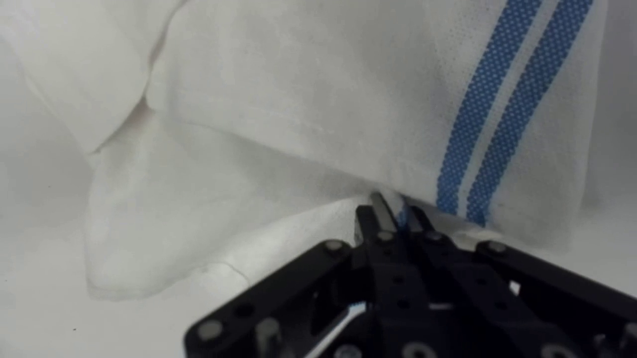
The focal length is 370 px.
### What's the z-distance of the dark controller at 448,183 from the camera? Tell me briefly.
I can't tell, because I don't see any dark controller.

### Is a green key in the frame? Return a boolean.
false

